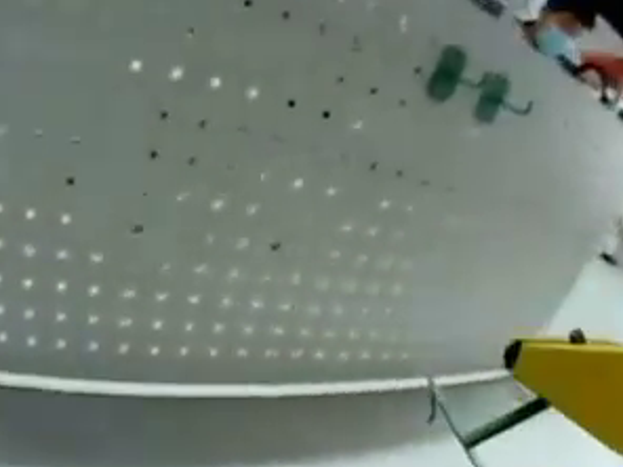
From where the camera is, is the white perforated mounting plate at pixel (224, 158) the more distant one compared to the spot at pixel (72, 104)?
yep
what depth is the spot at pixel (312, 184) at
roughly 31.6cm
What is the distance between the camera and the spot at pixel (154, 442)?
roughly 31.1cm
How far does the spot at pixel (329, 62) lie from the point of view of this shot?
roughly 27.4cm
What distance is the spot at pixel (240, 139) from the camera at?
roughly 28.2cm
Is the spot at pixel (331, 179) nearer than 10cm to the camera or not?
nope
